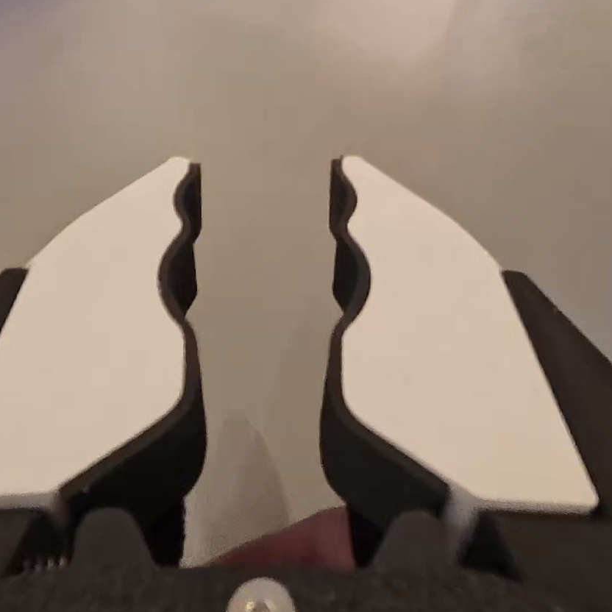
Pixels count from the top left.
Seen from the camera, pixel <535, 151> lies further off than pixel <182, 559> by about 4.0 inches.
The real-world distance between the table at <326, 76> and pixel <466, 604> is approximately 11.8 inches.
Seen from the camera, the table at <326, 76> lies at a depth of 12.4 inches.
Looking through the camera, pixel <399, 58> is about 12.8 inches away.
The estimated distance from pixel <184, 31> to pixel <535, 151> is 8.7 inches.
